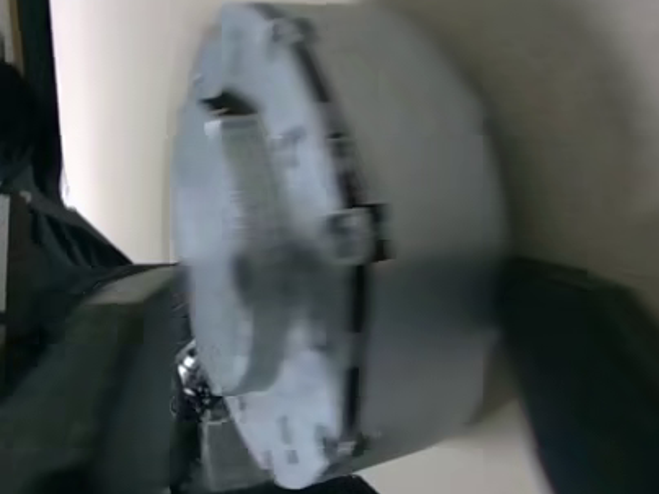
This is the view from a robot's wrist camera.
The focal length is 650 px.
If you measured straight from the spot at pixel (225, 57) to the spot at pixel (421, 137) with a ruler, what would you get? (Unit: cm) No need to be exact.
My estimate is 4 centimetres.
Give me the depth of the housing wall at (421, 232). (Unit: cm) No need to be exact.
The depth is 9 centimetres.
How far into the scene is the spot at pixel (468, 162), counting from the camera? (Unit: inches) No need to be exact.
I'd estimate 4 inches.
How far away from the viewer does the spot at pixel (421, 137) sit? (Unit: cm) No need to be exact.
9 centimetres or so.
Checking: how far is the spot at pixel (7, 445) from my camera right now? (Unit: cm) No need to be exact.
6 centimetres or so.
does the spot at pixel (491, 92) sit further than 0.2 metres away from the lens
No.
